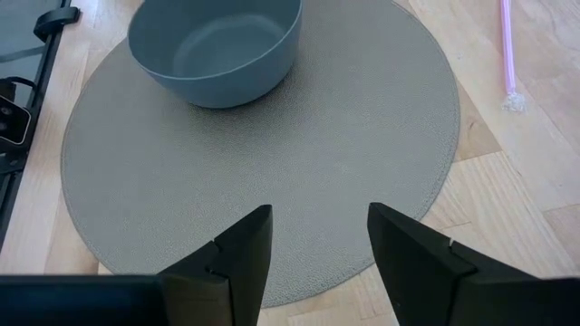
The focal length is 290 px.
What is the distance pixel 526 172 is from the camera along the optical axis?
0.718 feet

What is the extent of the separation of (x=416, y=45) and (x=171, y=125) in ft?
0.840

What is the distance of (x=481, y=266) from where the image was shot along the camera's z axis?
0.060 metres

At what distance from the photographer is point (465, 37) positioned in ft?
0.943

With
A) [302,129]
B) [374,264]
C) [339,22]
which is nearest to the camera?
[374,264]

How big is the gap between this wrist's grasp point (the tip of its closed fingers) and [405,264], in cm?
3.8

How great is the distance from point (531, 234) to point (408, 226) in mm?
179

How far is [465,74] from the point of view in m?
0.267

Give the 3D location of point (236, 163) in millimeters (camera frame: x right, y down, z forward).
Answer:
(-47, -2, 258)

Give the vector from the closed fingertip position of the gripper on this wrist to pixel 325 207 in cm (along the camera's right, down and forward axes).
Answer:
(1.7, 1.5, 11.9)

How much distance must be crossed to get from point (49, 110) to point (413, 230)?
40.0 cm

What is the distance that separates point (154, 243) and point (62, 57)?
0.985 feet

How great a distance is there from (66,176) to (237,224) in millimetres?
279

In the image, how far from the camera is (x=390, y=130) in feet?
0.826

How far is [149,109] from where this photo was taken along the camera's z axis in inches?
11.93

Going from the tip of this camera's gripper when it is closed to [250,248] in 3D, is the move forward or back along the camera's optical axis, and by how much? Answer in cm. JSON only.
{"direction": "back", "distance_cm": 3.7}

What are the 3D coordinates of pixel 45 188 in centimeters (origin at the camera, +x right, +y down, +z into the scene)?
(-23.5, 2.3, 27.7)

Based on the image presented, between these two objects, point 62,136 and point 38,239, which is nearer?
point 38,239

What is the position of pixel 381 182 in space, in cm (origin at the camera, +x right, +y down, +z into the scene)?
(7.2, 1.4, 23.1)

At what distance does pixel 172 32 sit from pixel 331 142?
8.40 inches

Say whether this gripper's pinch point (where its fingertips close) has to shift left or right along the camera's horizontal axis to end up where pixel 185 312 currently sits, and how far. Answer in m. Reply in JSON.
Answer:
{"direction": "left", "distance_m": 0.025}

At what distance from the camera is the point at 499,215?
20.8 cm

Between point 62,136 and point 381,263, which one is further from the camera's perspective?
point 62,136

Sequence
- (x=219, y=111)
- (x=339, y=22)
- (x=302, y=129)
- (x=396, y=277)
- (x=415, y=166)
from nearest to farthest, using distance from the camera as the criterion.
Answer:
(x=396, y=277) < (x=415, y=166) < (x=302, y=129) < (x=219, y=111) < (x=339, y=22)

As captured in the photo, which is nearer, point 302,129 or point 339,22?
point 302,129

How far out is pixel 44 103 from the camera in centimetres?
33.3

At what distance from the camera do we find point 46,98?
1.103 feet
